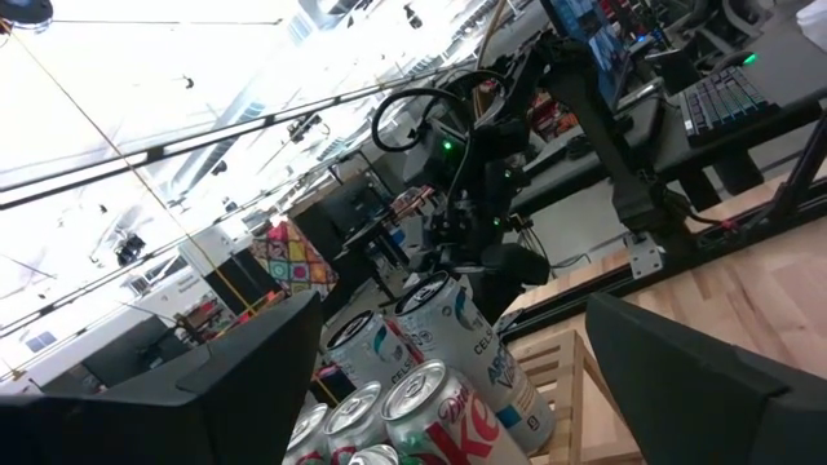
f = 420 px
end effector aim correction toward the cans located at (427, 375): 0.1 inches to the left, then 5.2 inches down
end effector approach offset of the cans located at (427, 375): 5.5 inches
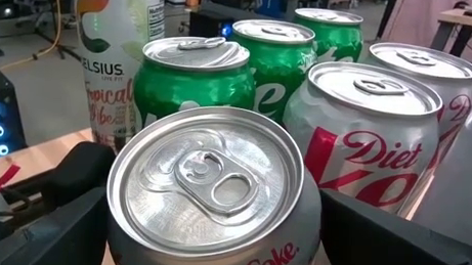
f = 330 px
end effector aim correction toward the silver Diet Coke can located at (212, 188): 0.2 inches to the left, then 0.5 inches up
